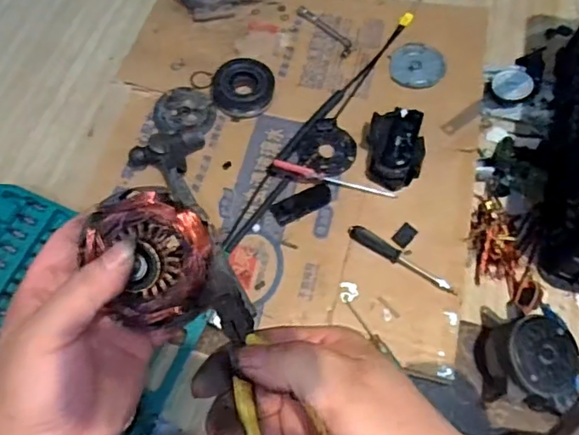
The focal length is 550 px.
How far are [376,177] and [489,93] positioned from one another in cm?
29.0

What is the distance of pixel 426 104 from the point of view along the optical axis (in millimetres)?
970

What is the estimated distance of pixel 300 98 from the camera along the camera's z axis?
38.85 inches

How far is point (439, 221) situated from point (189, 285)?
0.620m

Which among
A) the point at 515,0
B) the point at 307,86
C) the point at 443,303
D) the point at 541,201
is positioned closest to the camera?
the point at 443,303

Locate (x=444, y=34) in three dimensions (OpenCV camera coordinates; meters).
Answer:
(0.291, -0.344, 1.041)

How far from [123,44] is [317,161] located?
1.531 ft

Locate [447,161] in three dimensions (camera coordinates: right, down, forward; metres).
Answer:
(0.252, -0.089, 0.892)

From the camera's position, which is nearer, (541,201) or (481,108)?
(541,201)

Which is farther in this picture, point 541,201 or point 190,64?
point 190,64

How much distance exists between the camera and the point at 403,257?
0.834 m

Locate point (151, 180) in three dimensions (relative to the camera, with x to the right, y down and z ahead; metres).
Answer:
(-0.227, -0.061, 0.903)

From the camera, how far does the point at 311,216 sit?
866 millimetres

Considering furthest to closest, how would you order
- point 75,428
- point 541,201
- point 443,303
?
1. point 541,201
2. point 443,303
3. point 75,428

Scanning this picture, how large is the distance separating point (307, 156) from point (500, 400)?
17.77 inches

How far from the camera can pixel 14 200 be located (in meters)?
0.849

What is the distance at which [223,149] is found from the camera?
923 mm

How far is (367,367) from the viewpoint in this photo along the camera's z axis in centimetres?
24.4

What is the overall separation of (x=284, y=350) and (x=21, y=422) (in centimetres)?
12.6

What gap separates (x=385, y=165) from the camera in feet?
2.783

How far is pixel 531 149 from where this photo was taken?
0.953 meters

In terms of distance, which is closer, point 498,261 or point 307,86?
point 498,261

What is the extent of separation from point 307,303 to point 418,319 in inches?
6.23
